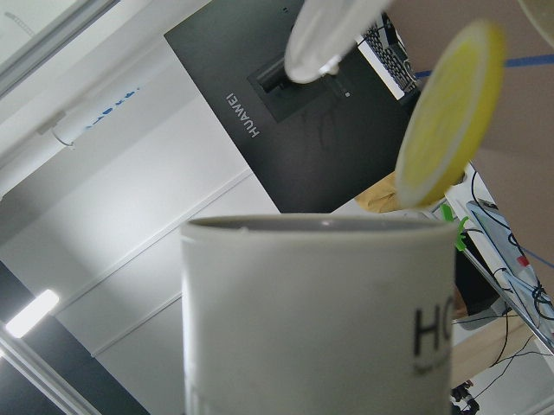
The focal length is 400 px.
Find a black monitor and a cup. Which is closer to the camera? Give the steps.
Black monitor: at (320, 140), depth ~ 79.7 cm
Cup: at (316, 315), depth ~ 10.2 cm
Compare the depths: 10.2 < 79.7
Answer: cup
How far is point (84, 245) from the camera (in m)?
2.743
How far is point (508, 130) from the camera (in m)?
0.540
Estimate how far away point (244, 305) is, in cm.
10.6
